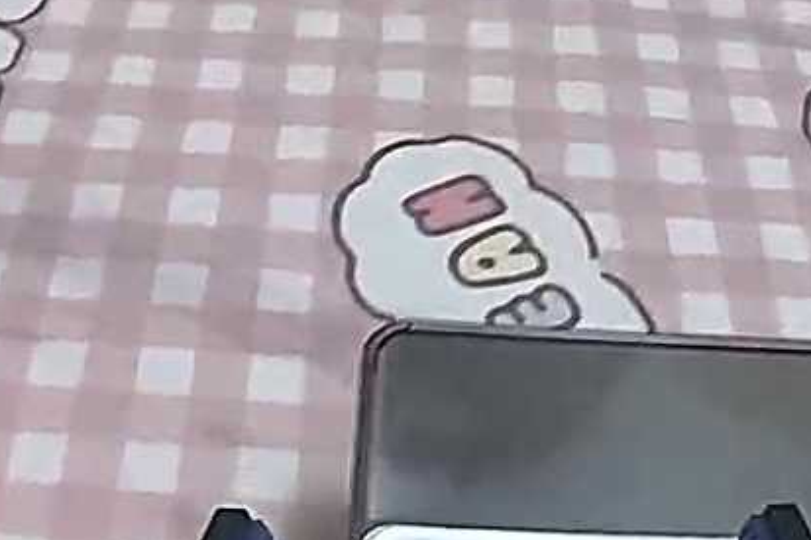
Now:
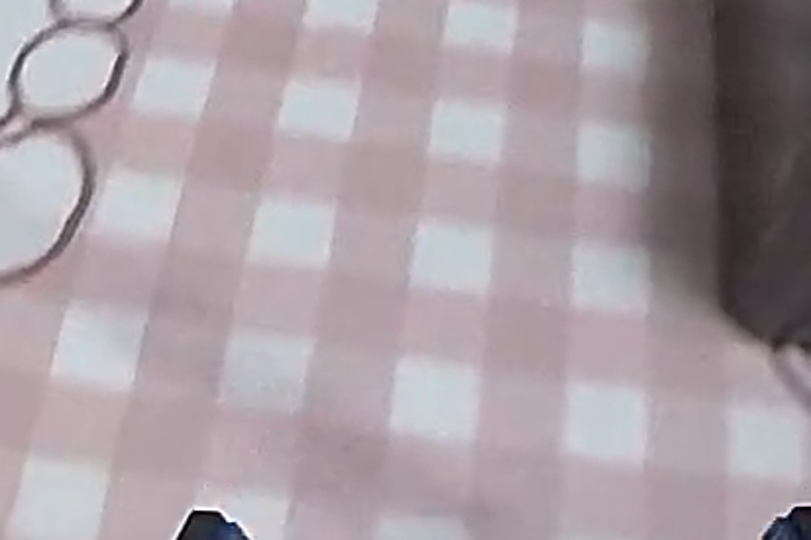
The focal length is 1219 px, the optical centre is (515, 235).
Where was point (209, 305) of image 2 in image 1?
out of view
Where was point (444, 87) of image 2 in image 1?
out of view
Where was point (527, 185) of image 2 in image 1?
out of view
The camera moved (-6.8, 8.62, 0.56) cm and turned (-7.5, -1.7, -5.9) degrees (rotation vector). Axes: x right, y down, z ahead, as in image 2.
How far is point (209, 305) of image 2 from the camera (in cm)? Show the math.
Same point in image 1: out of view, so can't triangulate
Depth ≈ 17.4 cm
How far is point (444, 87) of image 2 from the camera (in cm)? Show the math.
Same point in image 1: out of view, so can't triangulate
Depth ≈ 20.4 cm
